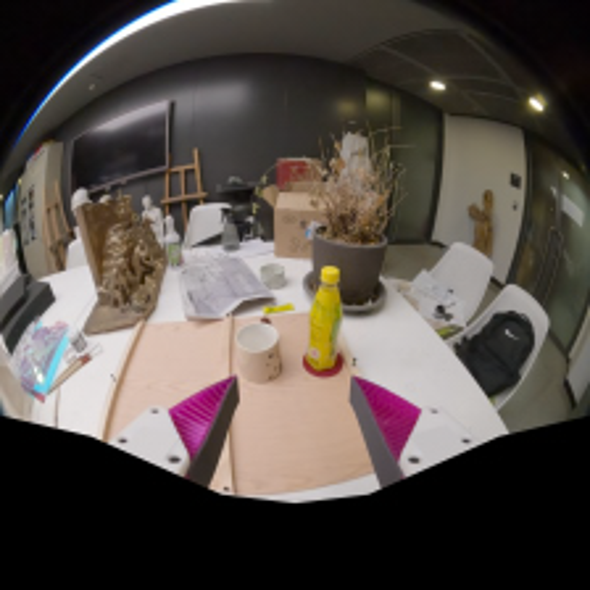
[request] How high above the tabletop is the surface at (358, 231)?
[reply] Approximately 22.6cm.
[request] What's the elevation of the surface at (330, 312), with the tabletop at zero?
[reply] Approximately 15.9cm.
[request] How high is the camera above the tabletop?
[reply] Approximately 39.5cm.
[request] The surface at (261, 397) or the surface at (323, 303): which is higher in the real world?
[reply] The surface at (323, 303).
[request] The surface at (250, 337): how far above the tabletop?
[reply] Approximately 6.5cm.
